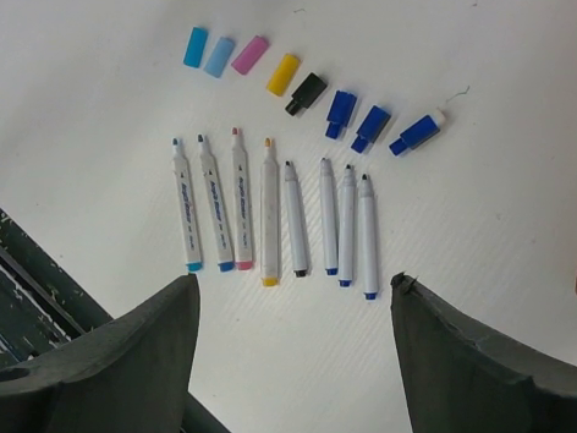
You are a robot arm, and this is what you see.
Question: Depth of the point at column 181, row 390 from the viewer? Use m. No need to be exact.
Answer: Around 0.12 m.

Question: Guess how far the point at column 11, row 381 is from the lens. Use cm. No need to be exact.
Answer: Around 7 cm.

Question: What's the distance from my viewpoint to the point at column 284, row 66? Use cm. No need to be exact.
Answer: Around 36 cm.

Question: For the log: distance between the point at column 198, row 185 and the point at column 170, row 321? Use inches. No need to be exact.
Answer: Around 11 in.

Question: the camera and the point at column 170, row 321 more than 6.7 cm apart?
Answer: Yep.

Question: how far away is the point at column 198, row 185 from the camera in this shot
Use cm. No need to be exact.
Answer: Around 40 cm.

